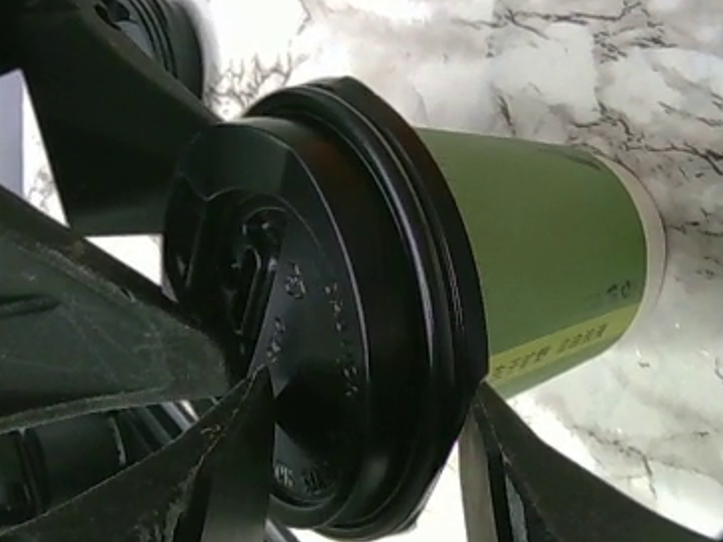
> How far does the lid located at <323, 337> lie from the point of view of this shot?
I'd say 13.1 centimetres.
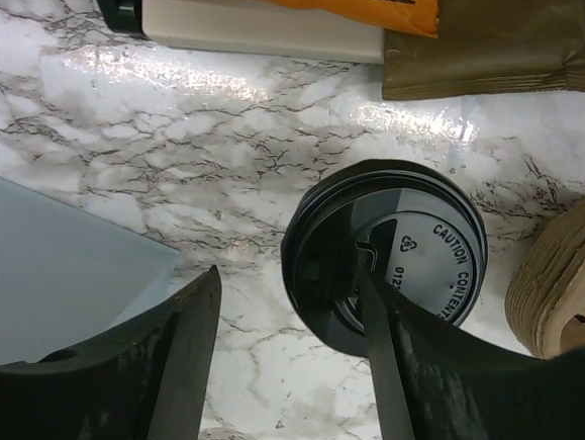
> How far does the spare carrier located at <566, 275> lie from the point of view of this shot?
I'd say 19.9 centimetres.
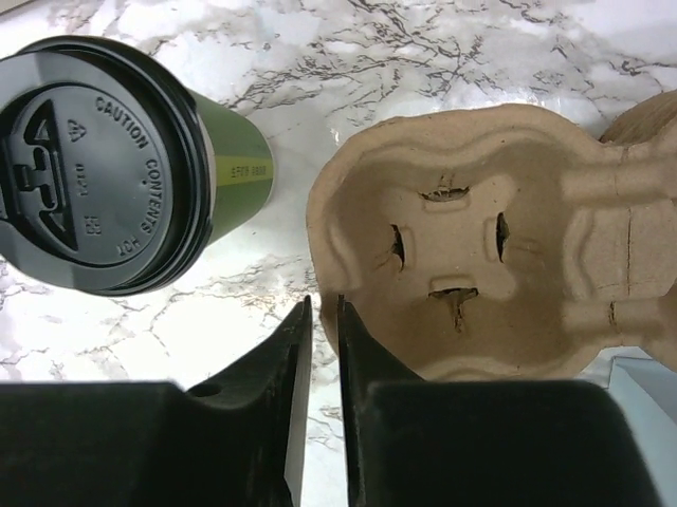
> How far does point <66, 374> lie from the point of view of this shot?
I'd say 31.3 centimetres.
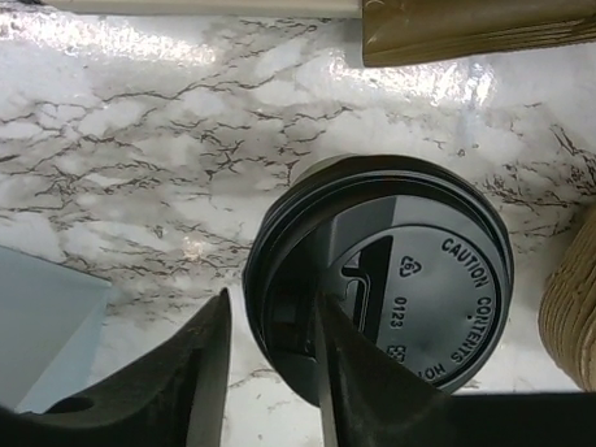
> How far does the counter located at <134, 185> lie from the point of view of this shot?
I'd say 26.7 centimetres.
